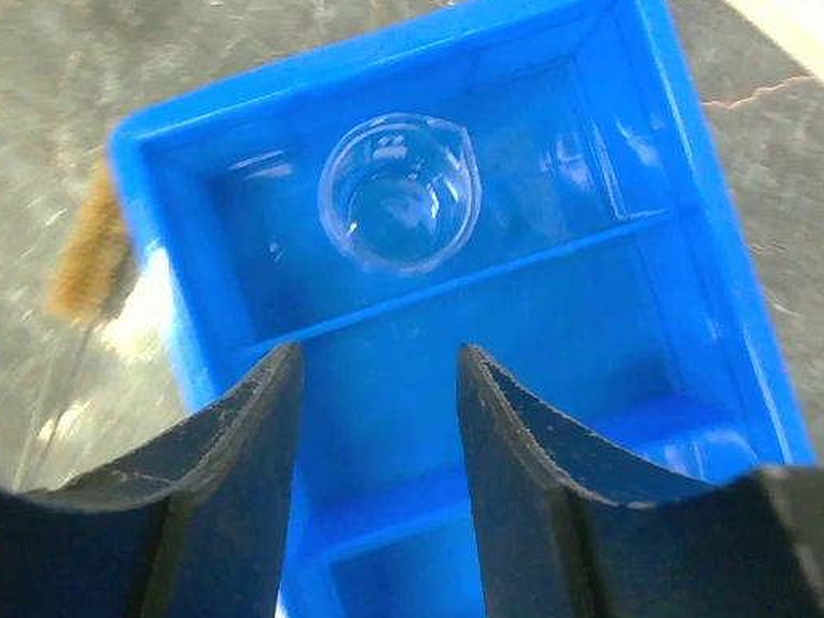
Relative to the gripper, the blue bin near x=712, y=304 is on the right.
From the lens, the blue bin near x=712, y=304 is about 22.9 centimetres away.
